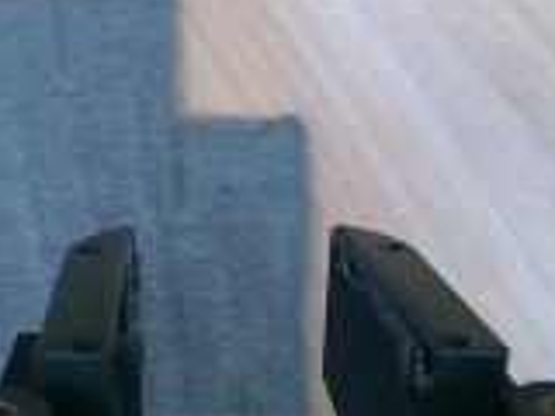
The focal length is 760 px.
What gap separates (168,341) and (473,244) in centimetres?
6.8

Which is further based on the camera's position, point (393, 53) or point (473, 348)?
point (393, 53)

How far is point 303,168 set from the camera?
0.544 feet

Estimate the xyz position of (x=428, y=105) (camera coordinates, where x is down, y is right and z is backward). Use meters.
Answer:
(-0.022, 0.032, -0.171)

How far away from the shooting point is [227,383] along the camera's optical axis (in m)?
0.157

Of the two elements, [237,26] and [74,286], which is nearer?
[74,286]

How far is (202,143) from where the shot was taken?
165mm

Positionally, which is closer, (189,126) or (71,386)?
(71,386)

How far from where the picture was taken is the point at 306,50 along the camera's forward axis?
172 millimetres

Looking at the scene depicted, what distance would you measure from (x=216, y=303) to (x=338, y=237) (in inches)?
2.42

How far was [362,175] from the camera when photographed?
0.550 feet

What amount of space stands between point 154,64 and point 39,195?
3.9 centimetres

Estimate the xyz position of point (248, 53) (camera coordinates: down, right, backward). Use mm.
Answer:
(-34, -7, -170)

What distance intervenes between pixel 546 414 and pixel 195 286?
98mm

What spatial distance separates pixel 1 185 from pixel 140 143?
32 millimetres

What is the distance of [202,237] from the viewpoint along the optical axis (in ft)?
0.531

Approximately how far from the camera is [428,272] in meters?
0.089

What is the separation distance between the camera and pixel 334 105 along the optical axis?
0.557 ft

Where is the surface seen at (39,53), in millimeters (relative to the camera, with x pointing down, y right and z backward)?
(-35, -54, -166)

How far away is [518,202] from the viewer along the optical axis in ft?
0.554

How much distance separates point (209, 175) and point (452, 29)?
6.3 cm
